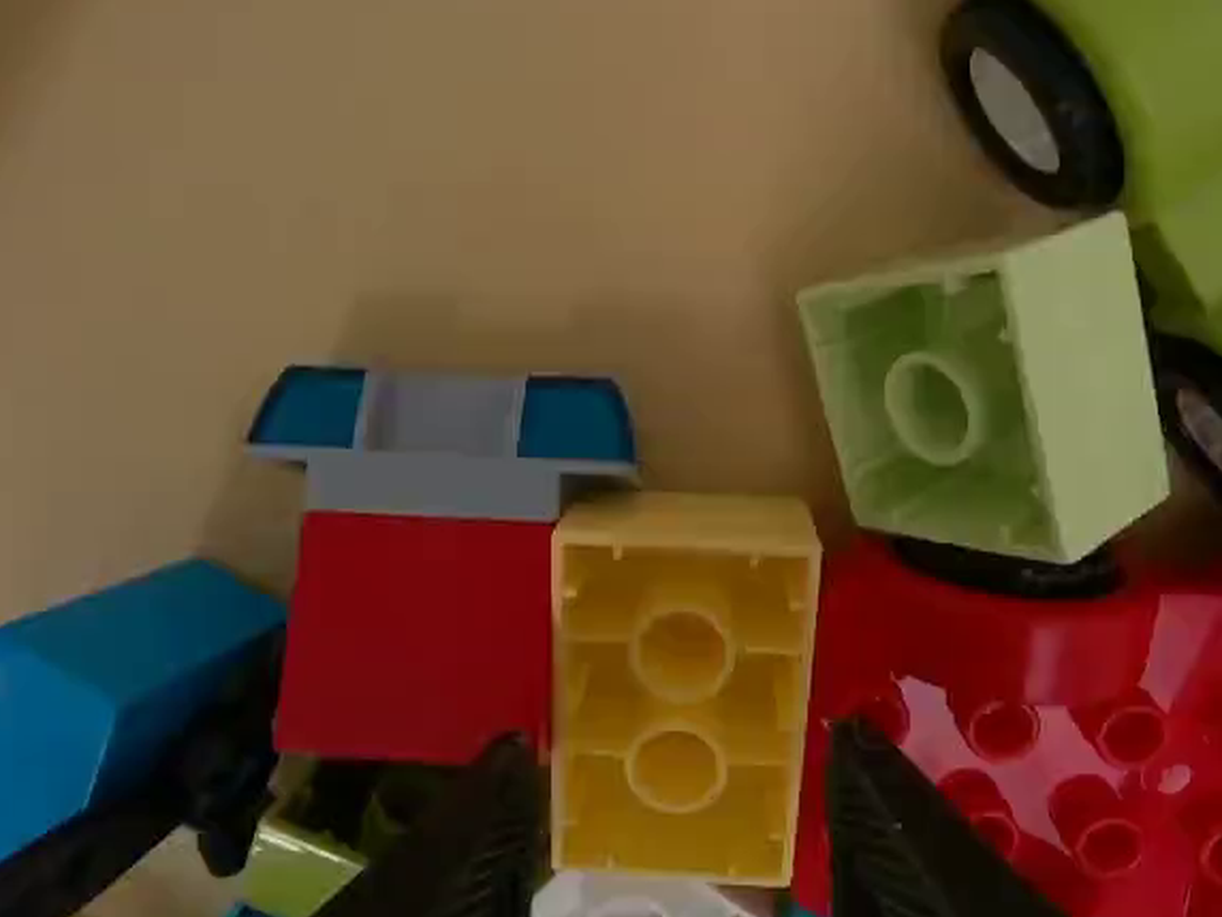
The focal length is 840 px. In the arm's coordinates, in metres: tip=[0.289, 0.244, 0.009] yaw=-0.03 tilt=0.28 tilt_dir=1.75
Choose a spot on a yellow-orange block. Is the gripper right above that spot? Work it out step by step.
Yellow-orange block: pixel (684, 638)
Spot straight below the gripper: (688, 737)
Error right in the image ≈ 0.000 m
Error up in the image ≈ 0.012 m
Image right, in the arm's axes = (cos(yaw), sin(yaw)) = (cos(-0.03), sin(-0.03)) = (1.000, -0.030)
Image up, in the arm's axes = (-sin(yaw), cos(yaw)) = (0.030, 1.000)
Move = error right · image right + error up · image up = 0.000 · (1.000, -0.030) + 0.012 · (0.030, 1.000) = (0.000, 0.012) m
New position = tip + move = (0.289, 0.244) + (0.000, 0.012) = (0.289, 0.256) m
Distance to move = √(0.000² + 0.012²) = 0.012 m
Lined up (within 0.02 m)? 0.012 < 0.02, so yes
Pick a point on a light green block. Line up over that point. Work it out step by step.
Light green block: pixel (994, 394)
Spot straight below the gripper: (688, 737)
Error right in the image ≈ 0.033 m
Error up in the image ≈ 0.042 m
Image right, in the arm's axes = (cos(yaw), sin(yaw)) = (cos(-0.03), sin(-0.03)) = (1.000, -0.030)
Image up, in the arm's axes = (-sin(yaw), cos(yaw)) = (0.030, 1.000)
Move = error right · image right + error up · image up = 0.033 · (1.000, -0.030) + 0.042 · (0.030, 1.000) = (0.034, 0.041) m
New position = tip + move = (0.289, 0.244) + (0.034, 0.041) = (0.323, 0.285) m
Distance to move = √(0.034² + 0.041²) = 0.053 m
Lined up already (within 0.02 m)? 0.053 ≥ 0.02, so no
